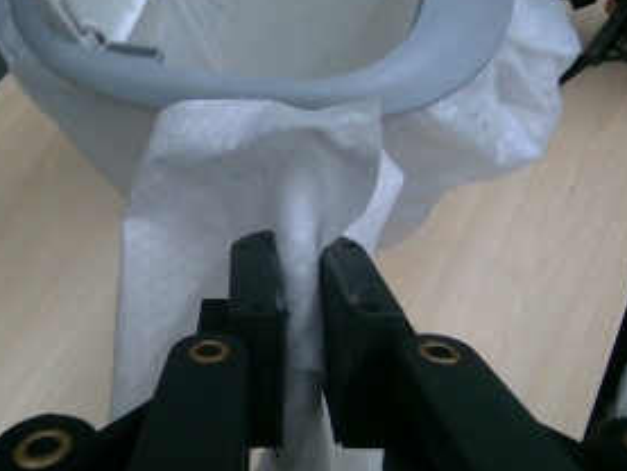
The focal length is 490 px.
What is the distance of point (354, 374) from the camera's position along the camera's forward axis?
7.9 cm

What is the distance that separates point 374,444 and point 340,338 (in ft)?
0.059

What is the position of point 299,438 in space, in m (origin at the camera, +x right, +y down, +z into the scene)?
(-0.002, 0.035, 0.084)

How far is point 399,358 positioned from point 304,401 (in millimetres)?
22

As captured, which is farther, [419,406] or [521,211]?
[521,211]

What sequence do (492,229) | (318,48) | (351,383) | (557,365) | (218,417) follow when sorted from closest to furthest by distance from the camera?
(218,417)
(351,383)
(318,48)
(557,365)
(492,229)

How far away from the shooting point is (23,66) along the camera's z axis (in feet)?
0.613

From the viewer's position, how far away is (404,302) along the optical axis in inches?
16.20

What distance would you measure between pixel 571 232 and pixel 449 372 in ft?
1.400

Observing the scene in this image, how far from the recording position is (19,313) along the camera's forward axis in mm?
376

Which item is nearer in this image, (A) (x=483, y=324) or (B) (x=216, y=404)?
(B) (x=216, y=404)

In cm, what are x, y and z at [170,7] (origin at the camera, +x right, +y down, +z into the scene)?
(-8.4, -13.4, 28.1)

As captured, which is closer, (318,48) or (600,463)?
(600,463)

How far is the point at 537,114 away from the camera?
0.217 meters

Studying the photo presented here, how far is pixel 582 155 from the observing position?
1.566ft

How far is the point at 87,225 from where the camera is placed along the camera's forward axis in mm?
411

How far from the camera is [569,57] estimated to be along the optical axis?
0.216m

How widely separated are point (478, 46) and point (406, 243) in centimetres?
25.0

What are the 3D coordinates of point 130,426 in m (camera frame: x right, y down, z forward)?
(-0.025, 0.026, 0.064)

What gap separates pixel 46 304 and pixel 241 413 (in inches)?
15.25

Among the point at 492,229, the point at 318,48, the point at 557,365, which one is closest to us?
the point at 318,48

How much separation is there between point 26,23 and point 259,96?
99mm

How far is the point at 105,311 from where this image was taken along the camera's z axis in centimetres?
38.2
